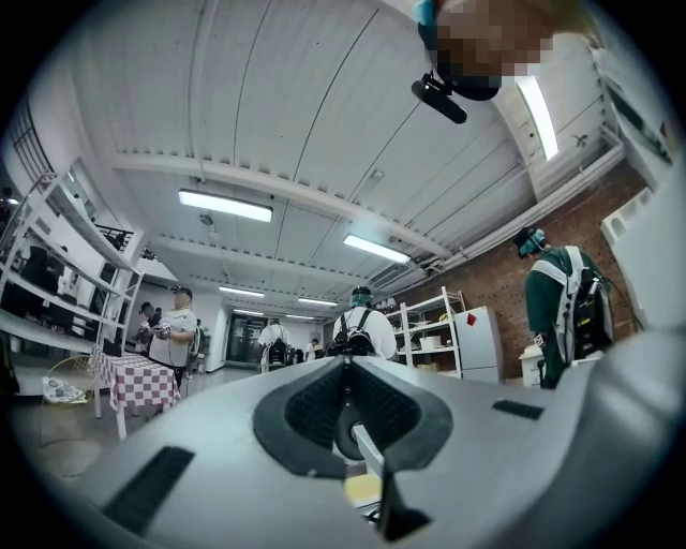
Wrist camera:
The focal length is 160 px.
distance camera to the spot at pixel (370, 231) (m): 2.65
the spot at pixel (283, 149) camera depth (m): 1.37
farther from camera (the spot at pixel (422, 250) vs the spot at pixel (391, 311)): spot at pixel (391, 311)
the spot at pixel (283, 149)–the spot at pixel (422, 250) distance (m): 2.98
